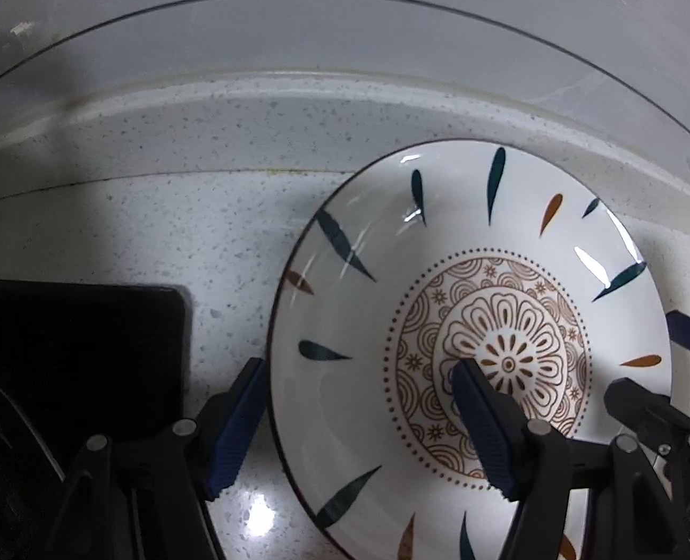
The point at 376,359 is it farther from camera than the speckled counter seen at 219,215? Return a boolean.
false

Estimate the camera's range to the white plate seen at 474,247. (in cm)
13 centimeters or so.

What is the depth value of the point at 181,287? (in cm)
The camera is 13 centimeters from the point at 181,287.

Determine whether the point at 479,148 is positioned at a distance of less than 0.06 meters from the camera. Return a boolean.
false

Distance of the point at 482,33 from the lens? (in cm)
The point at 482,33 sits about 9 centimeters away.

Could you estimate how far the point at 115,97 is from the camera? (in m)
0.10 meters or so.

